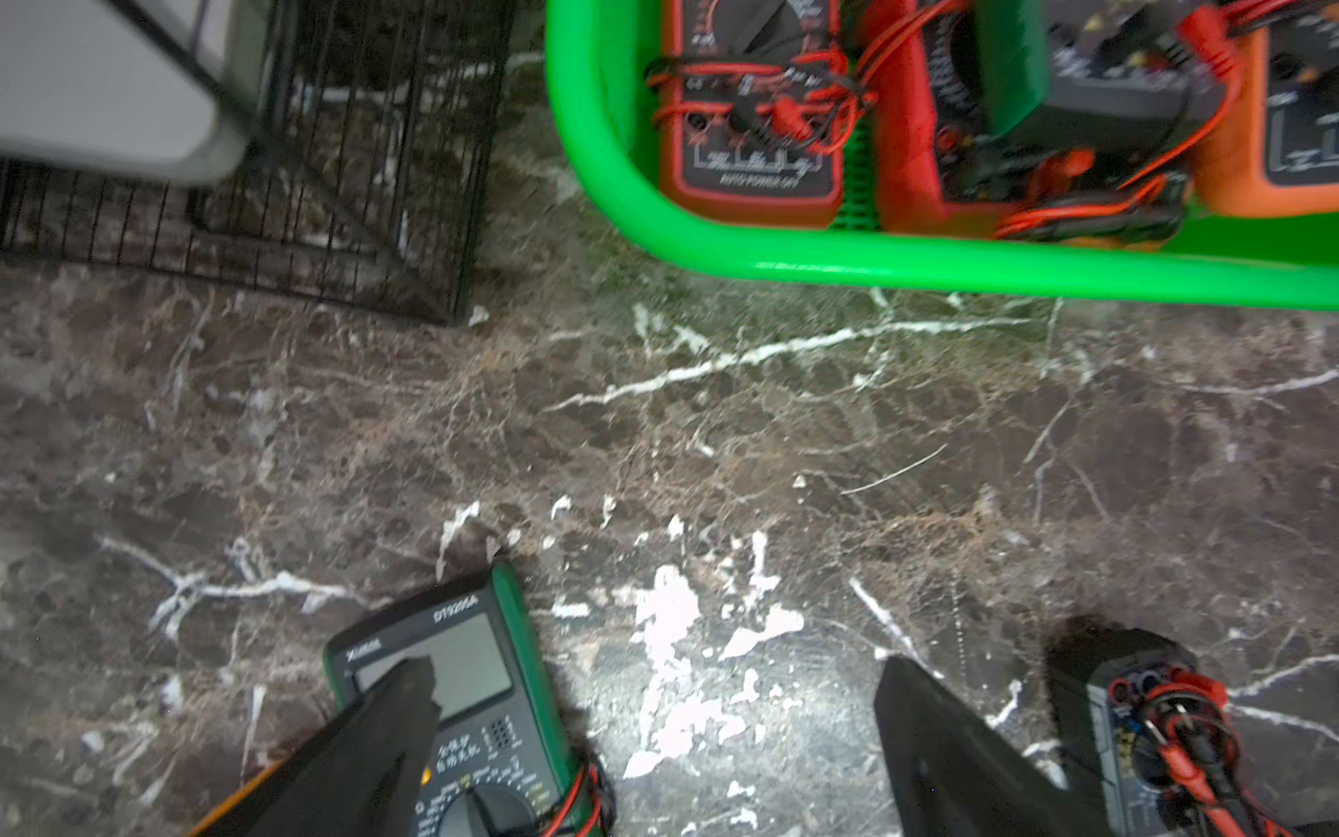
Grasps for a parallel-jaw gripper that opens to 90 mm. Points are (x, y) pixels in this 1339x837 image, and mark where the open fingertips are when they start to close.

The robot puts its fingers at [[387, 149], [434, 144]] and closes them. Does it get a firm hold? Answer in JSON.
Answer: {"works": true}

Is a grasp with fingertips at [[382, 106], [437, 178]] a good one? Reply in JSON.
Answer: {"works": false, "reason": "finger_hits_object"}

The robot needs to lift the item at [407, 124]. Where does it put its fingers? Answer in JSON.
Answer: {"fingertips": [[384, 159], [443, 150]]}

